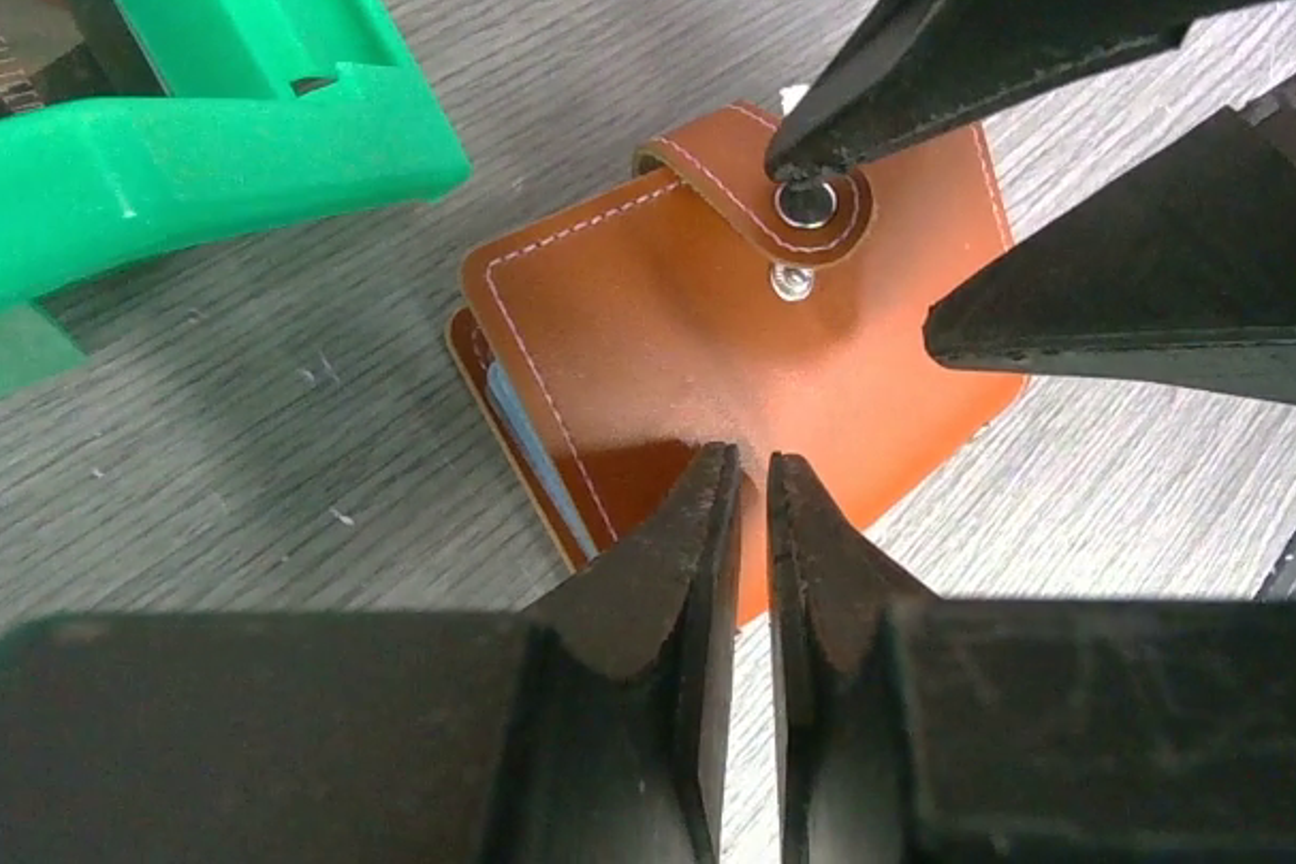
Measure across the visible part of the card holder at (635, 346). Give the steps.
True span: about 7.9 cm
Opposite edges: (648, 143), (878, 515)
Span in the image = sqrt((878 - 648)^2 + (515 - 143)^2) = 437 px
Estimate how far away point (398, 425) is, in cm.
14.5
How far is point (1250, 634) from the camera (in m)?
0.034
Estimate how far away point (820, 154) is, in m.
0.128
